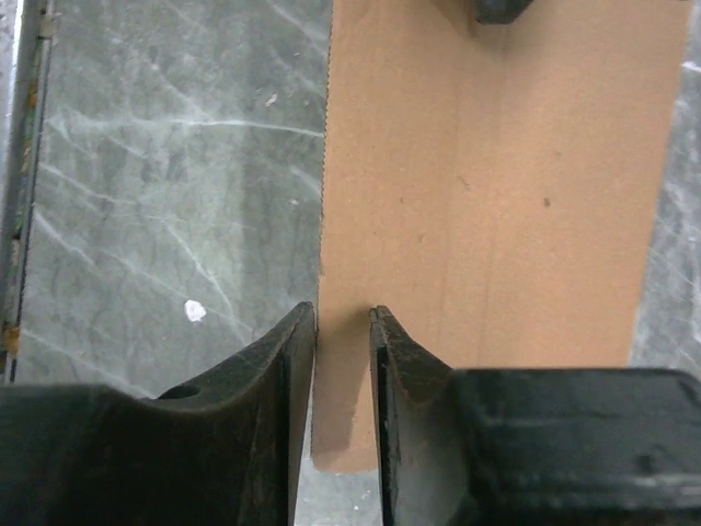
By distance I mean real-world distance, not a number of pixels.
Question: Distance between the point at (254, 272) and the point at (624, 192) please
No need to be exact.
Answer: 6 inches.

Question: The point at (624, 192) closer than 10 inches to the lens? Yes or no?
Answer: Yes.

Question: Which is the closer of the two, the point at (210, 72) or the point at (358, 54)?
Answer: The point at (358, 54).

Question: Please give distance of the point at (358, 54) from the point at (286, 317). No need to be exact.
Answer: 3 inches.

Question: Tell me the distance between the point at (210, 72) and the point at (114, 309). No need to be exact.
Answer: 5 inches.

Question: Where along the depth axis is the point at (114, 309), counting from the camera? No need to be exact.
Answer: 8 inches.

Question: Can you tell me whether the point at (286, 317) or the point at (69, 159) is closer to the camera?
Answer: The point at (286, 317).

